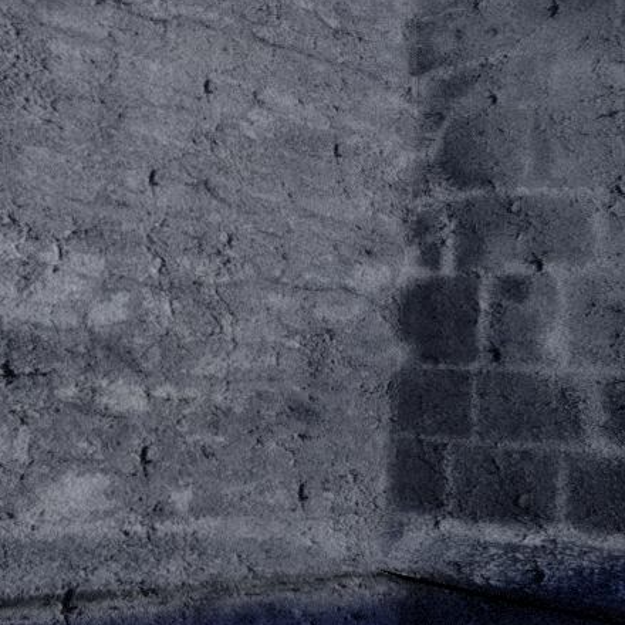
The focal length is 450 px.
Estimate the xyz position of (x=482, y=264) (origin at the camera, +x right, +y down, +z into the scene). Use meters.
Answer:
(0.81, -0.22, 2.14)

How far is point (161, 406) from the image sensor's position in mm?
1798

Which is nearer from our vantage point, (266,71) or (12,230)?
(12,230)

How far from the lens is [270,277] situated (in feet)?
6.73

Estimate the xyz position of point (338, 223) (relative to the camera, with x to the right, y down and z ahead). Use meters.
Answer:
(0.13, -0.42, 2.22)

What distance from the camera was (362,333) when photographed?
7.04ft

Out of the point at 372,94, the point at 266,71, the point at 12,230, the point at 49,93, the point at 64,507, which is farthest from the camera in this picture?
the point at 372,94

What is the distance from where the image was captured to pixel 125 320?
182 cm

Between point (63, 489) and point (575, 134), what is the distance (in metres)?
2.62

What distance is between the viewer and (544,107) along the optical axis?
221cm

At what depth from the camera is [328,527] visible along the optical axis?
1.91m

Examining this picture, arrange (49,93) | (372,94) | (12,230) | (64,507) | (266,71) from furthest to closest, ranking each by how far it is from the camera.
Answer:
(372,94) > (266,71) > (49,93) > (12,230) > (64,507)

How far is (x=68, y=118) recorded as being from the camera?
191 centimetres

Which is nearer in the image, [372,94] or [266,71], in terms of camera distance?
[266,71]

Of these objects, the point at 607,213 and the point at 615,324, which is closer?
the point at 615,324

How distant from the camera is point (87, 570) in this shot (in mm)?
1541

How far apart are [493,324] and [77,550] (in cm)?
188

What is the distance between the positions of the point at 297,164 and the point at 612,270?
1.48 metres

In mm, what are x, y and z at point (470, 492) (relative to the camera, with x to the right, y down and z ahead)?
(690, 783, 1907)

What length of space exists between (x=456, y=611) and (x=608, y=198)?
1853 millimetres

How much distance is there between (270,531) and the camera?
1832 mm

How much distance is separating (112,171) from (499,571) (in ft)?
7.24

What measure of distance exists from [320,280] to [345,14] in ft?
4.84
